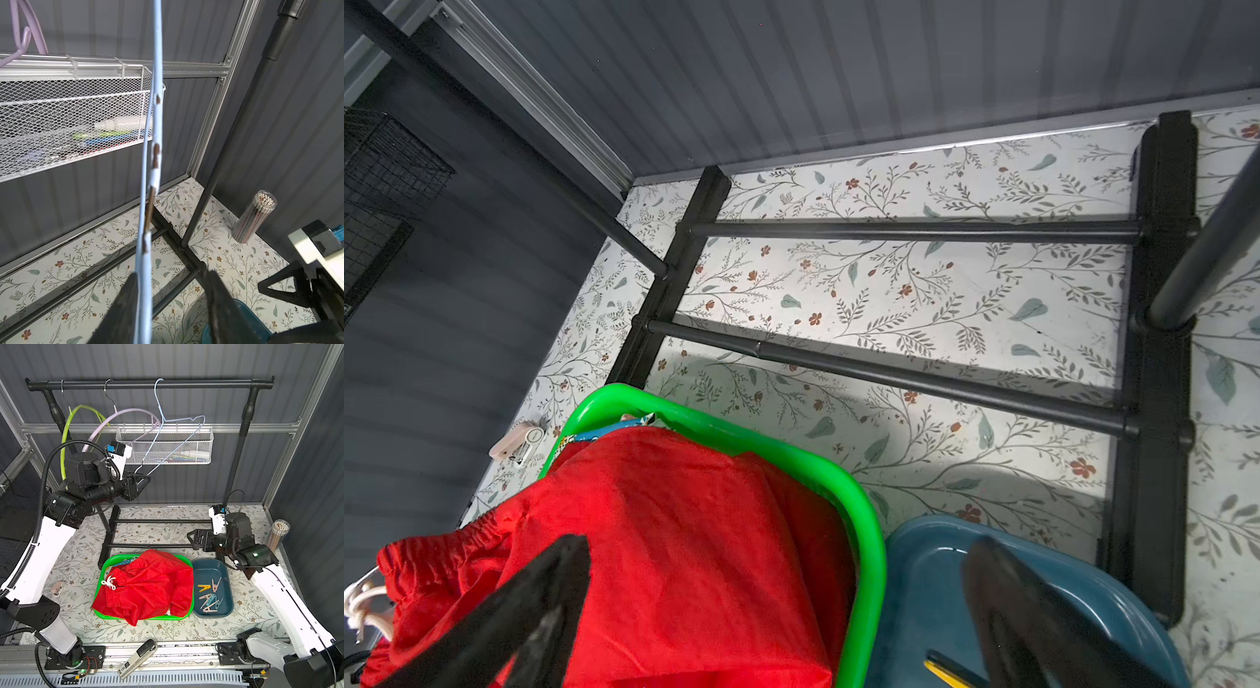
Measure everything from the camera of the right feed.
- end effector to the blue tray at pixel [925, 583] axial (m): 0.132
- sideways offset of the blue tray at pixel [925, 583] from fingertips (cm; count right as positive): 11.4
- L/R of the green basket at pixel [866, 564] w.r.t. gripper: right
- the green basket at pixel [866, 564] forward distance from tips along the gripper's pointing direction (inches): 4.0
